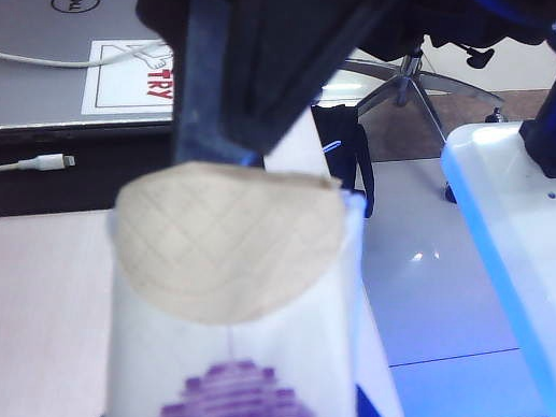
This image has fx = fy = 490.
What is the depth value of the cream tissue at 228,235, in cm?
8.7

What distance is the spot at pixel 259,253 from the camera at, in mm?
88

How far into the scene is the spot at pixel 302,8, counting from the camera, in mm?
90

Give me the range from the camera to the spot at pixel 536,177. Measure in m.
0.355

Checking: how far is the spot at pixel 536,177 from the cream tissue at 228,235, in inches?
13.2

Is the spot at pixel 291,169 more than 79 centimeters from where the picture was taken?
No

